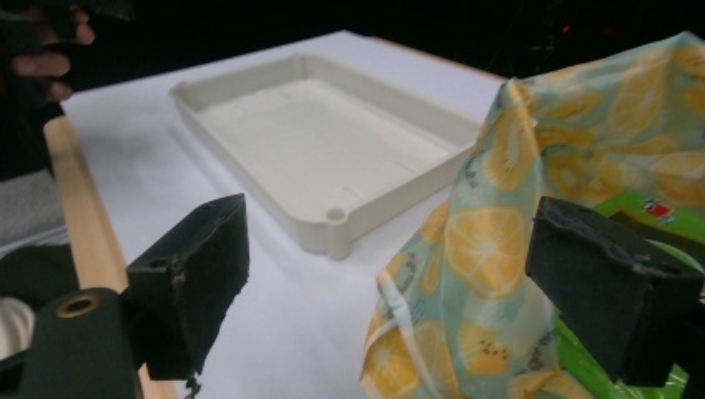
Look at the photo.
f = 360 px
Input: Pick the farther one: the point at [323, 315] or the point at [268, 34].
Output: The point at [268, 34]
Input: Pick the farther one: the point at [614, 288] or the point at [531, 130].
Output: The point at [531, 130]
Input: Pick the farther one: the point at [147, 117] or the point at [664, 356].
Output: The point at [147, 117]
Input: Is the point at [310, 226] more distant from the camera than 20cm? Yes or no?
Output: Yes
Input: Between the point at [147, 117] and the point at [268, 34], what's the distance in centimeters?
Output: ~93.3cm
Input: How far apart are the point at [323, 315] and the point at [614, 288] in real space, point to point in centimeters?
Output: ~18.2cm
